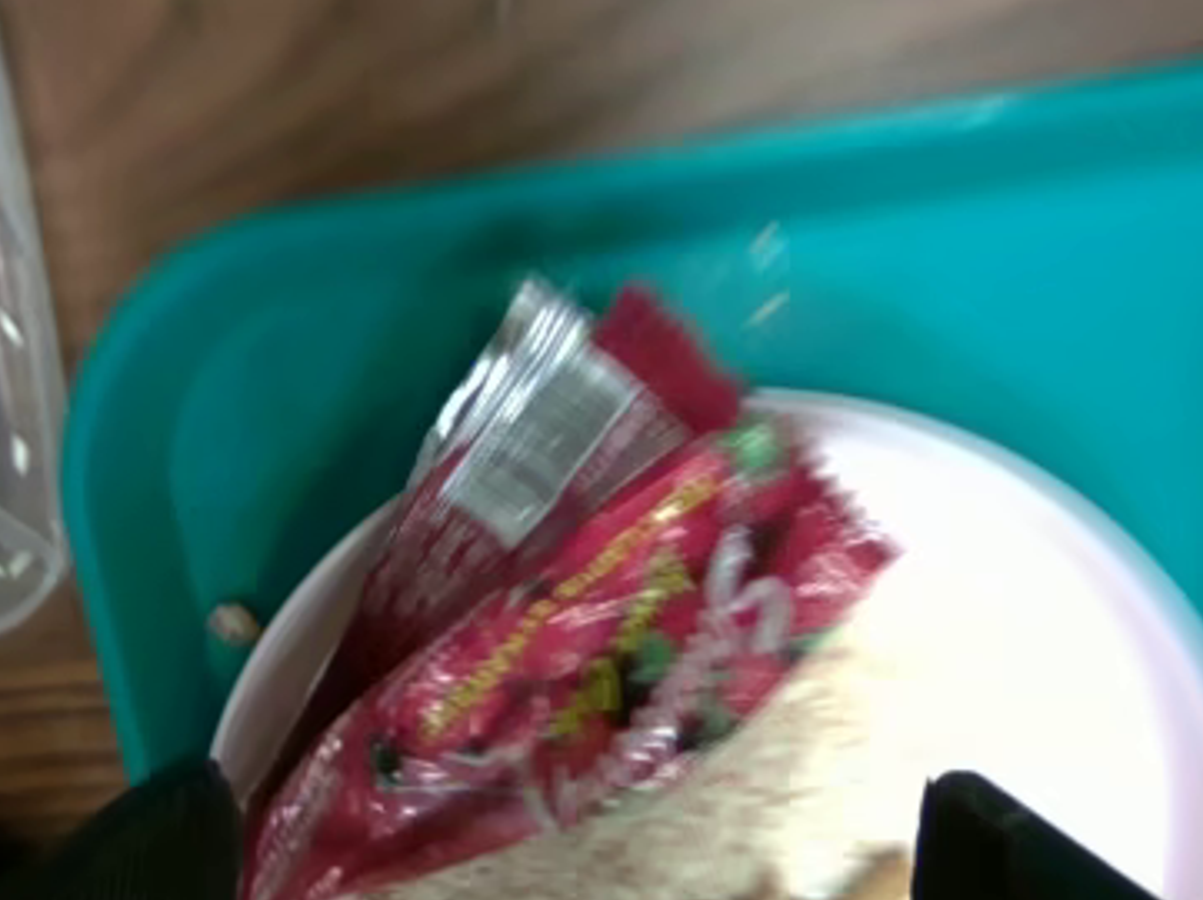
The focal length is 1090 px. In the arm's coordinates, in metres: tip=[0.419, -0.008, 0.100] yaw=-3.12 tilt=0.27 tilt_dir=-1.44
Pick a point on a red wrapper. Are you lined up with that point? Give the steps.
Red wrapper: pixel (601, 671)
Spot straight below the gripper: (587, 576)
Offset right in the picture ≈ 0.002 m
Offset up in the picture ≈ -0.017 m
Picture right, in the arm's axes = (cos(yaw), sin(yaw)) = (cos(-3.12), sin(-3.12)) = (-1.000, -0.022)
Picture up, in the arm's axes = (-sin(yaw), cos(yaw)) = (0.022, -1.000)
Move = offset right * picture right + offset up * picture up = 0.002 * (-1.000, -0.022) + (-0.017) * (0.022, -1.000) = (-0.002, 0.017) m
New position = tip + move = (0.419, -0.008) + (-0.002, 0.017) = (0.417, 0.009) m
Length of the move = sqrt((-0.002)^2 + 0.017^2) = 0.017 m
Lined up (within 0.02 m)? 0.017 < 0.02, so yes
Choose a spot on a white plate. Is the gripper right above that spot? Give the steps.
White plate: pixel (1084, 705)
Spot straight below the gripper: (587, 576)
Offset right in the picture ≈ 0.088 m
Offset up in the picture ≈ -0.033 m
Picture right, in the arm's axes = (cos(yaw), sin(yaw)) = (cos(-3.12), sin(-3.12)) = (-1.000, -0.022)
Picture up, in the arm's axes = (-sin(yaw), cos(yaw)) = (0.022, -1.000)
Move = offset right * picture right + offset up * picture up = 0.088 * (-1.000, -0.022) + (-0.033) * (0.022, -1.000) = (-0.089, 0.031) m
New position = tip + move = (0.419, -0.008) + (-0.089, 0.031) = (0.330, 0.023) m
Length of the move = sqrt((-0.089)^2 + 0.031^2) = 0.094 m
Lined up (within 0.02 m)? 0.094 >= 0.02, so no
